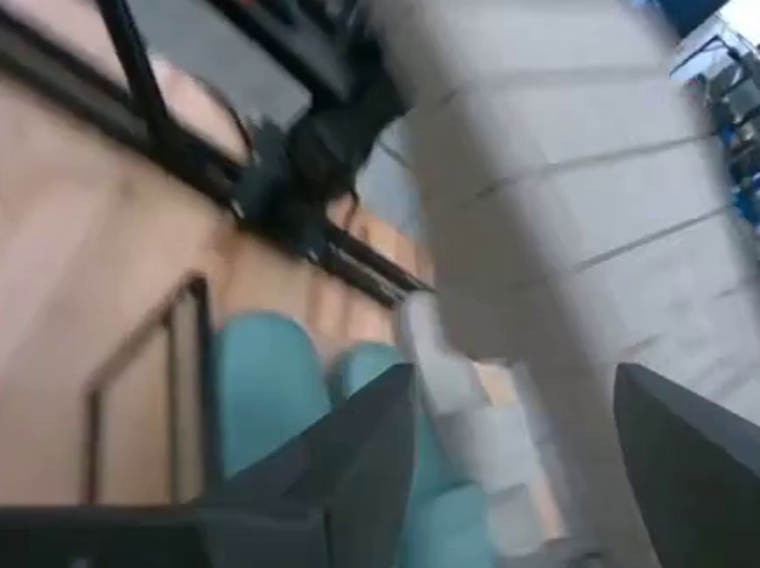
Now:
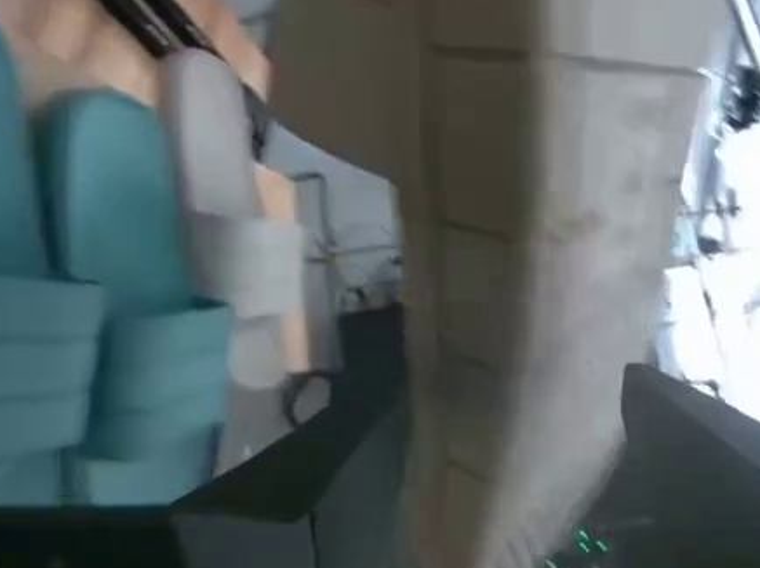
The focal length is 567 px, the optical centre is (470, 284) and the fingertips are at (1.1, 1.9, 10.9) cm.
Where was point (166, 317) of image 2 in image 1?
[430, 501]
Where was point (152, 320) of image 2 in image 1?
[423, 504]
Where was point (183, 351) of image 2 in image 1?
[450, 527]
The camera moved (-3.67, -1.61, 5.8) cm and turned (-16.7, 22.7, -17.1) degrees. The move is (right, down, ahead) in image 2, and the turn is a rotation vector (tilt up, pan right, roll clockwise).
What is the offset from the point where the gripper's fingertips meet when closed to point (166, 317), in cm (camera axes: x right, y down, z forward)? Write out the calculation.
Same point in image 1: (430, 501)
Lens distortion: small
Corrected for the turn = (430, 501) rotated by (16.7, -22.7, 17.1) degrees = (153, 285)
Disparity in y = 285 − 317 = -32 px
Pixels from centre = 285 − 284 = 1 px
Depth = (focal length × move down − pixels from centre × move ahead) / disparity = (567 × (-1.61) − 1 × 5.8) / (-32) = (-912.87 − 5.8) / (-32) = -918.67 / (-32) = 28.7 cm
Right of the camera = (x − centre x) × depth / focal length = (166 − 470) × 28.7 / 567 = -15.4 cm
Down from the camera = (y − centre y) × depth / focal length = (317 − 284) × 28.7 / 567 = 1.7 cm
Offset = (right, down, depth) − fingertips = (-15.4, 1.7, 28.7) − (1.1, 1.9, 10.9) = (-16.5, -0.2, 17.8) cm
Between the fingers? no
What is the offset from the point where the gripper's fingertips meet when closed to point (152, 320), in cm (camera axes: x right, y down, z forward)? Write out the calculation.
Same point in image 1: (423, 504)
Lens distortion: small
Corrected for the turn = (423, 504) rotated by (16.7, -22.7, 17.1) degrees = (144, 286)
Disparity in y = 286 − 320 = -34 px
Pixels from centre = 286 − 284 = 2 px
Depth = (focal length × move down − pixels from centre × move ahead) / disparity = (567 × (-1.61) − 2 × 5.8) / (-34) = (-912.87 − 11.6) / (-34) = -924.47 / (-34) = 27.2 cm
Right of the camera = (x − centre x) × depth / focal length = (152 − 470) × 27.2 / 567 = -15.3 cm
Down from the camera = (y − centre y) × depth / focal length = (320 − 284) × 27.2 / 567 = 1.7 cm
Offset = (right, down, depth) − fingertips = (-15.3, 1.7, 27.2) − (1.1, 1.9, 10.9) = (-16.4, -0.2, 16.3) cm
Between the fingers? no
